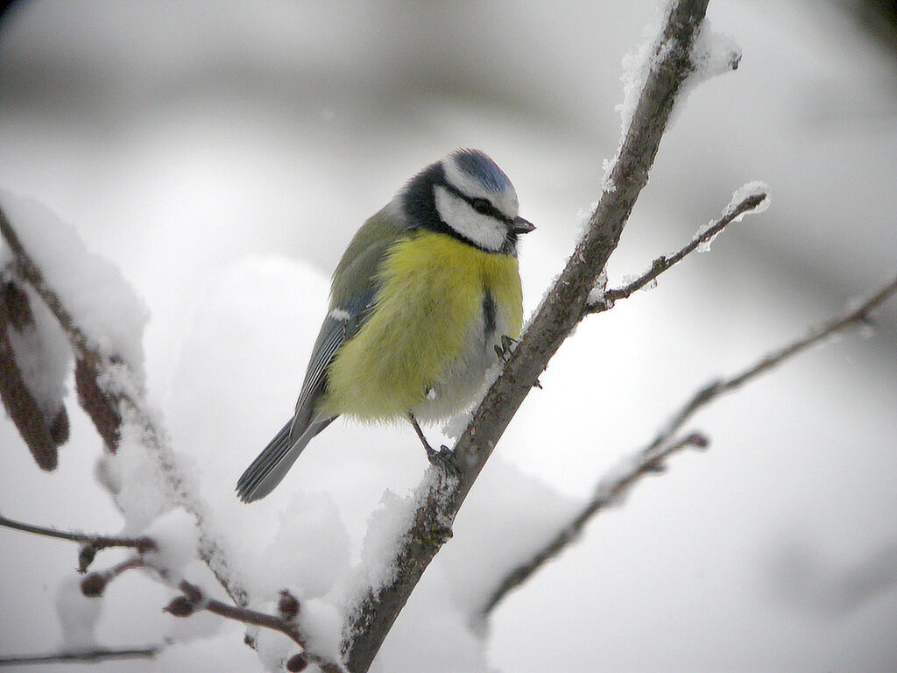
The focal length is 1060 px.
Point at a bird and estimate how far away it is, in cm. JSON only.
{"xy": [411, 310], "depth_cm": 26.1}
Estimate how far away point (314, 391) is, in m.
0.270
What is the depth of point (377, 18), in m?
0.360
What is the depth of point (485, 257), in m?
0.269
